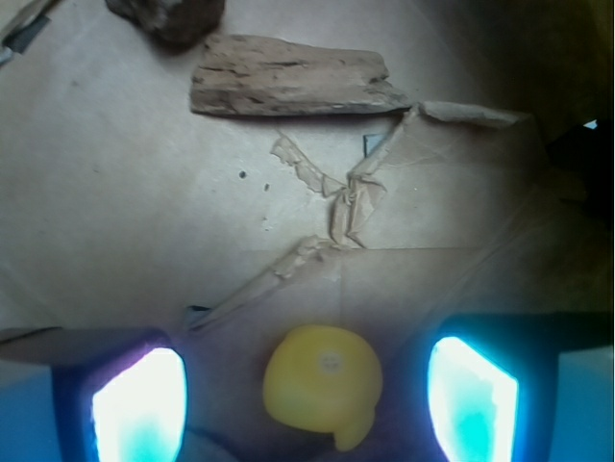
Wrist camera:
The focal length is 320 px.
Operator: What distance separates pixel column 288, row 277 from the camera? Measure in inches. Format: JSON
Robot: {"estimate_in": 4.1}
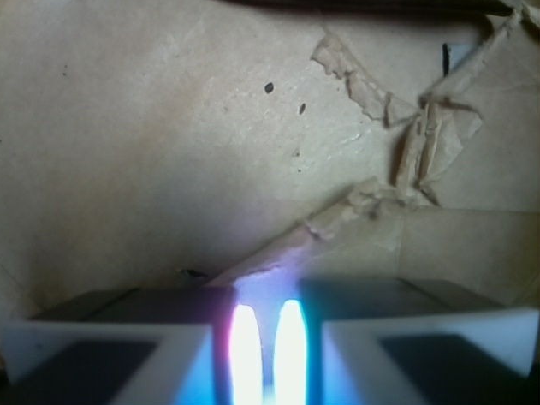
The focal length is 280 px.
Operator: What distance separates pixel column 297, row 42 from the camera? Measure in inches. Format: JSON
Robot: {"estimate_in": 2.4}
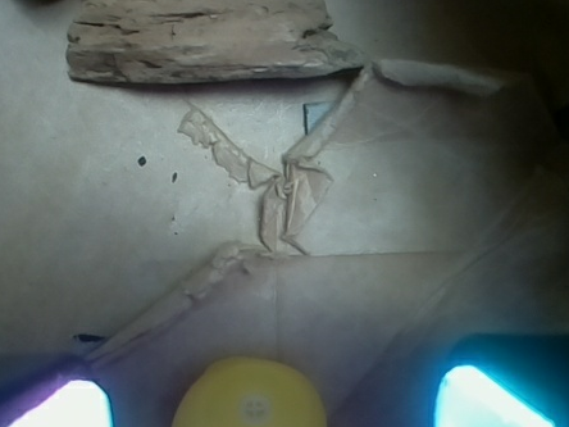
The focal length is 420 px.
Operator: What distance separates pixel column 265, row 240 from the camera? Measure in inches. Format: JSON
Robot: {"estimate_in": 4.1}
